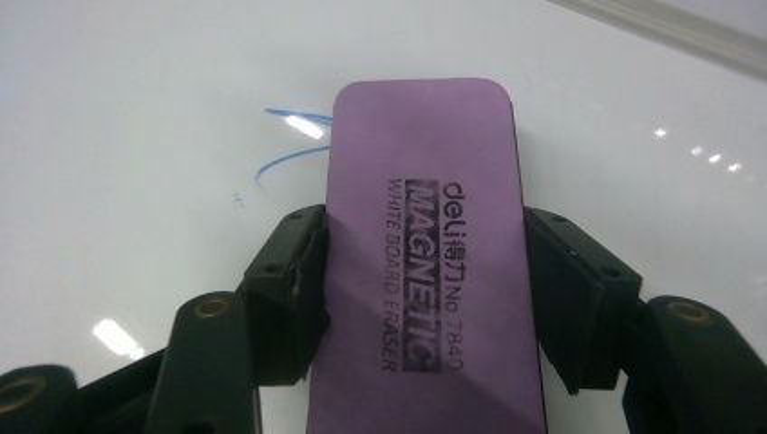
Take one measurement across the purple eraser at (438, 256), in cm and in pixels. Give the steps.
Physical span ~ 4.2 cm
Edge pixels: (330, 256), (525, 256)
Span in pixels = 525 - 330 = 195 px
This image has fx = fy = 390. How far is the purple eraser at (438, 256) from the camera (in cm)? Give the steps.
Depth = focal length * physical span / span in pixels = 390 * 4.2 / 195 = 8.4 cm
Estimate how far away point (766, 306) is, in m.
0.114
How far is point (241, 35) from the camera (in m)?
0.161
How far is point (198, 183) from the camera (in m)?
0.139
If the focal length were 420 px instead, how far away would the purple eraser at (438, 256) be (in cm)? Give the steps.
Depth = focal length * physical span / span in pixels = 420 * 4.2 / 195 = 9.0 cm
